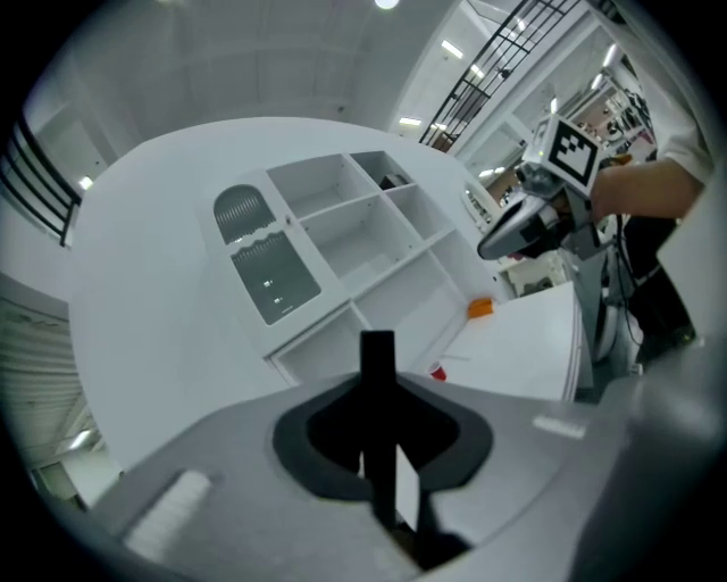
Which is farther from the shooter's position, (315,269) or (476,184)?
(476,184)

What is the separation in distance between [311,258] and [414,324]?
58.7 centimetres

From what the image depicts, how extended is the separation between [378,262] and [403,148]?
4.635ft

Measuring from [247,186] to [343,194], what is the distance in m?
0.518

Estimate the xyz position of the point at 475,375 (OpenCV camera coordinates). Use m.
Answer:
(0.396, 0.324, 0.540)

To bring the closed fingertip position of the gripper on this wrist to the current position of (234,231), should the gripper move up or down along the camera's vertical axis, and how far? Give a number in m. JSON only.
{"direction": "up", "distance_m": 0.237}

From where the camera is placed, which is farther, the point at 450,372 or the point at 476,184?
the point at 476,184

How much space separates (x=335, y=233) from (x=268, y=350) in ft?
1.972

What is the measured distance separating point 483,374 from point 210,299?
1090 mm

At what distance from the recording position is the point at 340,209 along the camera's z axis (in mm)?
635

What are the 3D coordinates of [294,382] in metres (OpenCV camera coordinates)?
(-0.201, 0.253, 0.409)

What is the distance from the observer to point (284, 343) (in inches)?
16.42

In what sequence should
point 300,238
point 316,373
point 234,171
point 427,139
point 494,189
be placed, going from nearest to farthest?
1. point 300,238
2. point 316,373
3. point 234,171
4. point 427,139
5. point 494,189

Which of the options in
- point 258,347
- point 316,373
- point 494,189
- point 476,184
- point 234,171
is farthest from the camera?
point 494,189

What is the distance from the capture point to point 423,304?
0.895 metres

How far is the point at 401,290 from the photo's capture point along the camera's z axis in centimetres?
87.7

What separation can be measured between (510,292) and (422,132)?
458.6 centimetres

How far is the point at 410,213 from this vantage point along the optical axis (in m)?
0.944

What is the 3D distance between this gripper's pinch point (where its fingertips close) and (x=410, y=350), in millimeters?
745

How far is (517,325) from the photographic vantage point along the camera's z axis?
585 mm

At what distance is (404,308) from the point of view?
0.849 meters

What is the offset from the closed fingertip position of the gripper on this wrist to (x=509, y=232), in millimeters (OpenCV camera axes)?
(159, -121, 55)

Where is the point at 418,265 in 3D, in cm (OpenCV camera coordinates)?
(28.7, -13.7, 96.8)

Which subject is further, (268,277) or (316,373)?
(316,373)

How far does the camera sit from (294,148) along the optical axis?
952 millimetres

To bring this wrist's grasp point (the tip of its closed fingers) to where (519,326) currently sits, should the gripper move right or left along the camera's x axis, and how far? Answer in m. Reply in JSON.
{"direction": "right", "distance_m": 0.617}

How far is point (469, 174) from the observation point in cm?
178.3
